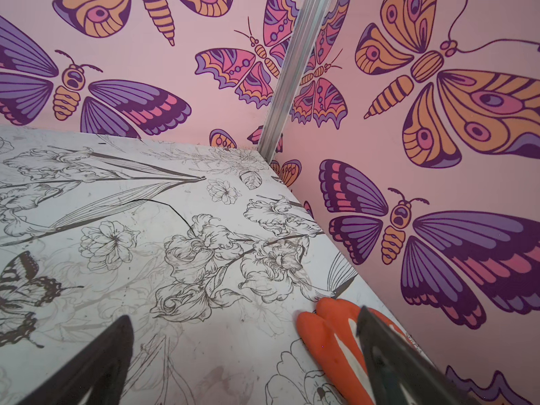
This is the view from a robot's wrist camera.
Should the jaws be shifted right to match up with the orange glove located at x=330, y=336?
A) Yes B) No
A)
Question for the scene: gripper goes 5.6 inches ahead in its facing direction — is the orange glove located at x=330, y=336 still beyond it?
A) No B) Yes
A)
In the gripper's camera frame: up or down to point at the orange glove located at x=330, y=336?
A) down B) up
A)
